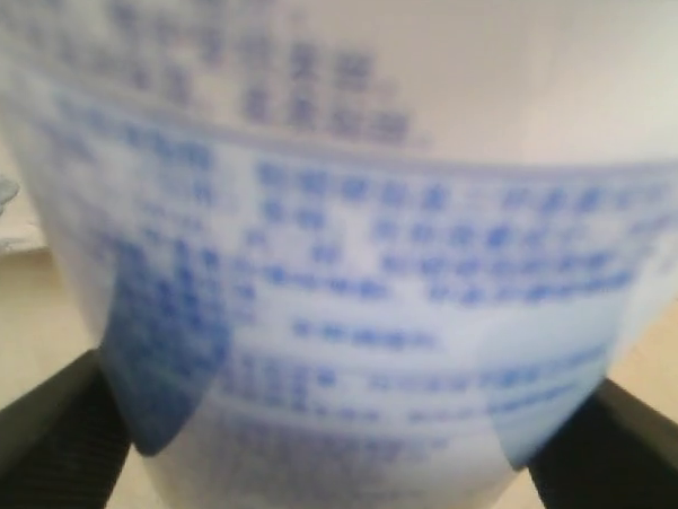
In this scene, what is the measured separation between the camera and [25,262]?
7.54 inches

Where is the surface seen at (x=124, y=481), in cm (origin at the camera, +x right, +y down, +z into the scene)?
(-5.5, 5.8, 14.7)

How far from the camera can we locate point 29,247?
7.07 inches

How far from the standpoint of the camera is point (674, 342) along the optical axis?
19.2 centimetres

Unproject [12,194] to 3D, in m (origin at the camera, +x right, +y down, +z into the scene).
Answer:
(-0.114, -0.021, 0.195)

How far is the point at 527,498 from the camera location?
0.15m

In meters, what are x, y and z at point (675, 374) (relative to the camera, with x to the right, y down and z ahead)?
(0.109, 0.038, 0.184)

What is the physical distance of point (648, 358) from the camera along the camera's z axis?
18.7 centimetres

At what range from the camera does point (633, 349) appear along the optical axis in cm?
19.0

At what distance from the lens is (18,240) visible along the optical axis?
7.06 inches

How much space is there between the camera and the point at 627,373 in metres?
0.18

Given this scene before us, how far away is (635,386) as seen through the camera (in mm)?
179
